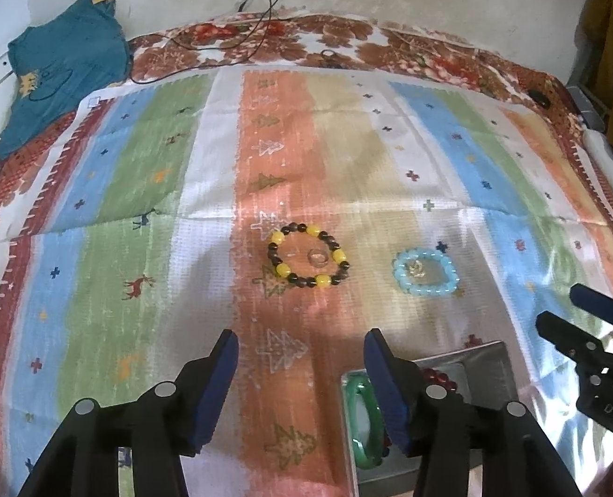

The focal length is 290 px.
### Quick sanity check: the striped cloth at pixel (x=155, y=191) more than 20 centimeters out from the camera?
yes

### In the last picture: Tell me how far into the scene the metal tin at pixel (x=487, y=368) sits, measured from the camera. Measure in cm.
about 19.2 centimeters

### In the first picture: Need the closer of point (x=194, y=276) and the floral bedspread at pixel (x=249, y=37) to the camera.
point (x=194, y=276)

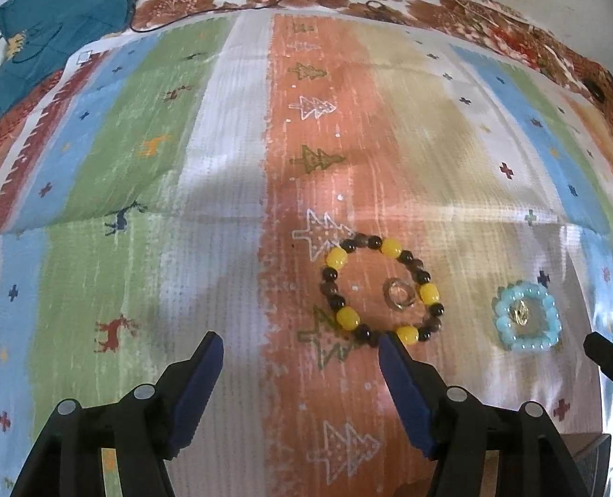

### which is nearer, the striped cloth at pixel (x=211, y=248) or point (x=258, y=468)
point (x=258, y=468)

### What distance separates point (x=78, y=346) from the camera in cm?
about 13.9 centimeters

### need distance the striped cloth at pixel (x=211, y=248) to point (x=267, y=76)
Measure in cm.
about 20.3 centimeters

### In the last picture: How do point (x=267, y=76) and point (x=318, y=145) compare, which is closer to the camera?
point (x=318, y=145)

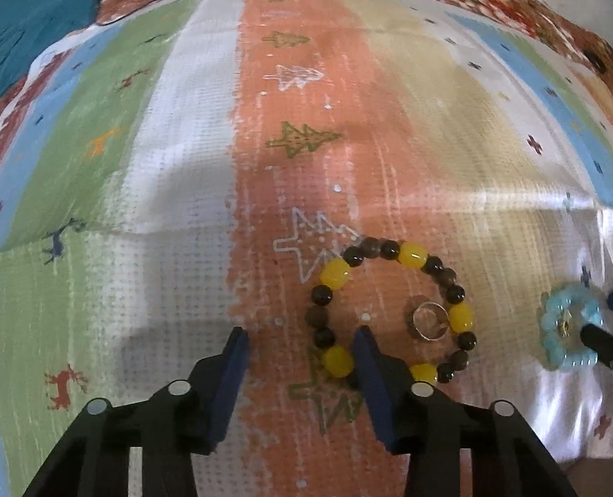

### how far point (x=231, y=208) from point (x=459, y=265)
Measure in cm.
about 11.9 centimeters

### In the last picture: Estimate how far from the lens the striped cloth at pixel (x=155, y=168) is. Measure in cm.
about 14.4 centimeters

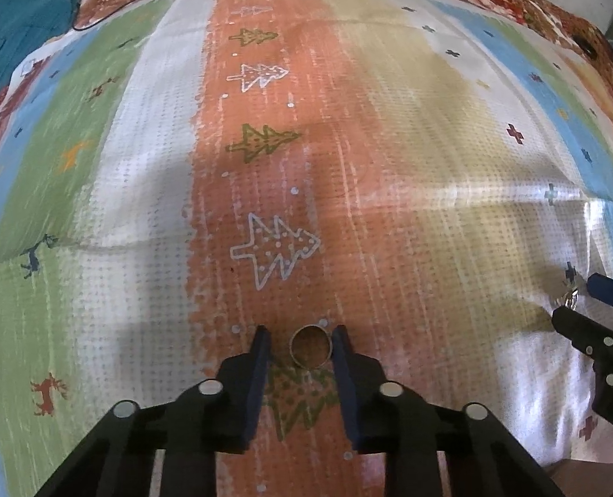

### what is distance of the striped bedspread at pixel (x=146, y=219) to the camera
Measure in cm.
about 13.0 centimeters

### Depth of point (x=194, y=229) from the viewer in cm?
about 13.2 centimeters

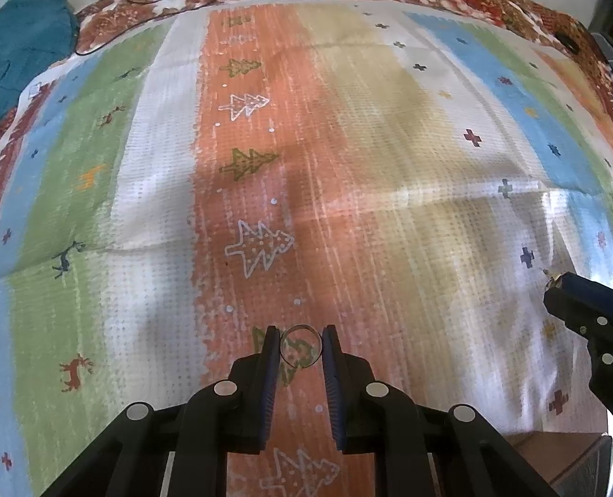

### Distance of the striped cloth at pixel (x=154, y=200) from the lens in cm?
about 17.9 centimeters

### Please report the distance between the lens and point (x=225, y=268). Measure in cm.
about 16.5 centimeters

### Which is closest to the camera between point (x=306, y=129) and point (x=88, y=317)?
point (x=88, y=317)

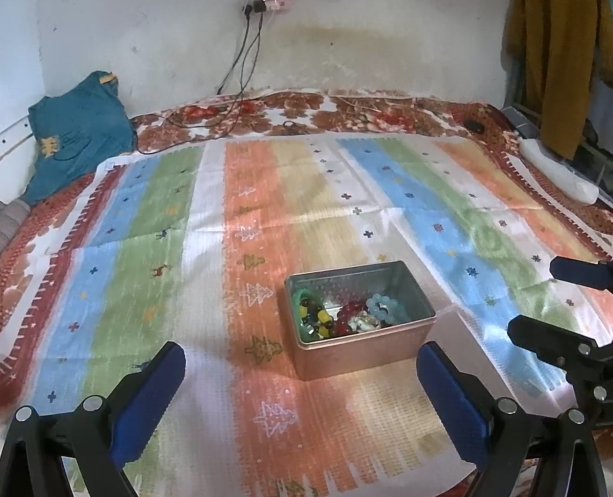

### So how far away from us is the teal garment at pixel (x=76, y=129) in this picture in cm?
about 67.9 centimeters

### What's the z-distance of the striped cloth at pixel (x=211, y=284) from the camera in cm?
about 36.7 centimeters

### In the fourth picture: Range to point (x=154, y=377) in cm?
about 10.4 centimeters

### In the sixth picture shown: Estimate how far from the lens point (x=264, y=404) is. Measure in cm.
about 24.6 centimeters

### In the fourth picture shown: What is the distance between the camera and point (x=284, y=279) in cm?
about 12.8 centimeters

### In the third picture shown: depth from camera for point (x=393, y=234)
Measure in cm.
about 13.8 centimeters

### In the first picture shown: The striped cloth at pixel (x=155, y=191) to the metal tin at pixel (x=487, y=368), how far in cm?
about 40.0 centimeters

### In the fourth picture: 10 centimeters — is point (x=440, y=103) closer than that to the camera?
no

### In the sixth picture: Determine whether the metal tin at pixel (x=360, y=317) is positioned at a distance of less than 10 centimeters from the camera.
no

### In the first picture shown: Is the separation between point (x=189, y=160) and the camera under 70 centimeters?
yes

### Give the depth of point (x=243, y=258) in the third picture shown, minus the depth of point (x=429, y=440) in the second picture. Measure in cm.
6.7 centimeters

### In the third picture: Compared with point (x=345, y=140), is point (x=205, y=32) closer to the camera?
no

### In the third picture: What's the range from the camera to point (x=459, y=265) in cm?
about 13.3 centimeters

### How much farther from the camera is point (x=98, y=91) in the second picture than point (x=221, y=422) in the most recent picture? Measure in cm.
4.2 centimeters

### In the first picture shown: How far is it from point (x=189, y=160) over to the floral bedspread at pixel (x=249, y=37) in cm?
about 52.7 centimeters

